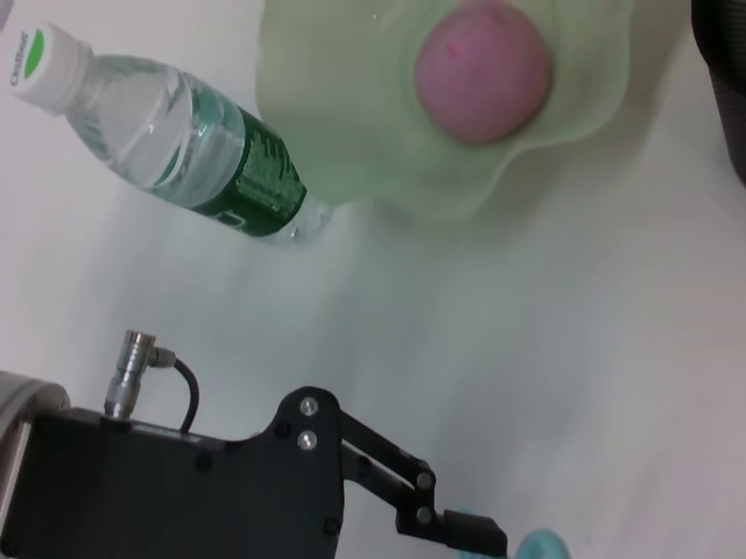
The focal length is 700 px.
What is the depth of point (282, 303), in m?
0.412
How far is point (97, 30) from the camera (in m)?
0.573
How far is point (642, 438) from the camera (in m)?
0.296
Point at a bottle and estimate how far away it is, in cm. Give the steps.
Location: (159, 127)
Opposite edges: (146, 191), (196, 78)
Apparent span = √((196 - 146)² + (191 - 78)²) = 124 px
Actual span ≈ 5.7 cm
Depth = focal length × actual span / apparent span = 700 × 5.7 / 124 = 32.2 cm
